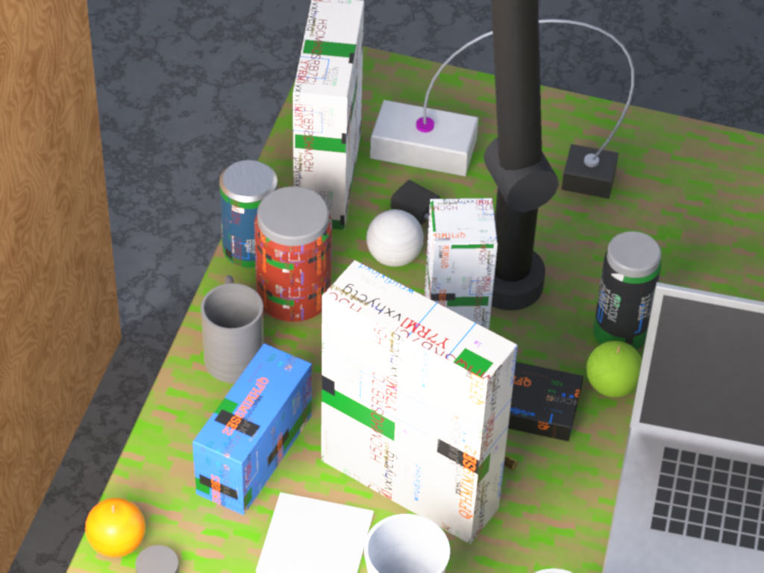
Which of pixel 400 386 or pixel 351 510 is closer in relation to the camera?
pixel 400 386

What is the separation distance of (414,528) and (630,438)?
30.8 cm

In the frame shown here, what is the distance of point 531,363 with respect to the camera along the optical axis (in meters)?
2.46

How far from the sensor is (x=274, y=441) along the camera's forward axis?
2318 mm

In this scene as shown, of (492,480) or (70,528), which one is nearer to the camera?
(492,480)

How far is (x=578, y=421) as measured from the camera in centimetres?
241.0

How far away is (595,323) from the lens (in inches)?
97.24

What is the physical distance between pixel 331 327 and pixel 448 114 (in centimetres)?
56.0

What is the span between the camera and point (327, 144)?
2481 millimetres

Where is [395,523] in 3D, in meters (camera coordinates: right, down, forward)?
(0.014, 0.241, 2.201)

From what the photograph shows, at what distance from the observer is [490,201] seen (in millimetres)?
2316

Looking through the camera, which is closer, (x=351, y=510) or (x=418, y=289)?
(x=351, y=510)

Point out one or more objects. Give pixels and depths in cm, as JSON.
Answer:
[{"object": "charger", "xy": [413, 201], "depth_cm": 258.9}, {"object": "jar", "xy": [292, 253], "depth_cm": 239.6}]

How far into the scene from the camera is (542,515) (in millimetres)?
2326

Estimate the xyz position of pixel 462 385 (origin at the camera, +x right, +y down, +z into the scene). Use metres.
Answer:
(0.078, 0.097, 2.115)

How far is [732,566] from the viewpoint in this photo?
2.27 meters

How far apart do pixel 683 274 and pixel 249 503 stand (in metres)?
0.61

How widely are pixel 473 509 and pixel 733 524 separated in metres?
0.29
